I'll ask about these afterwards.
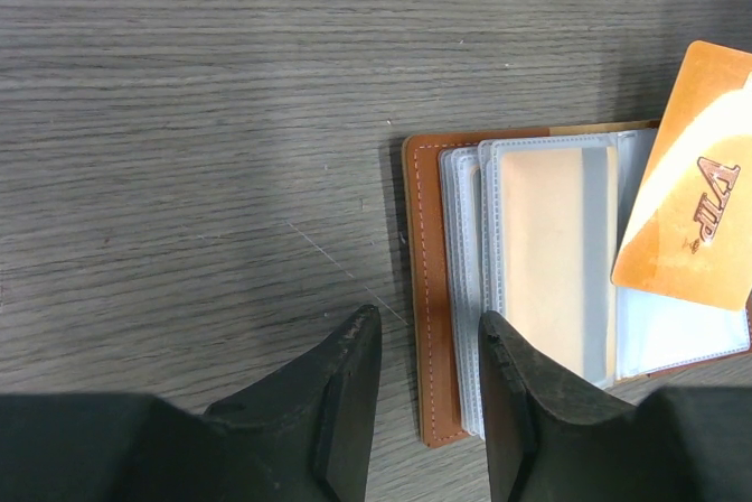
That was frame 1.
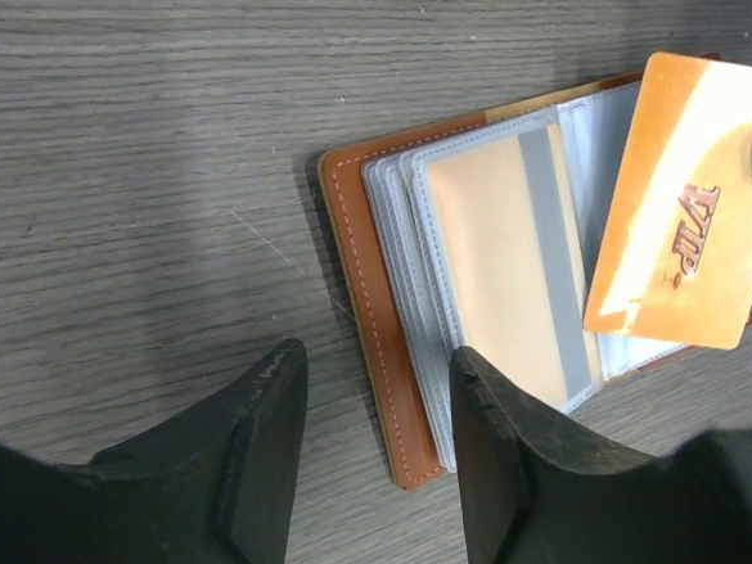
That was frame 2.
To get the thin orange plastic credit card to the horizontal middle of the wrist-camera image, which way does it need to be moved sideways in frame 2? Left
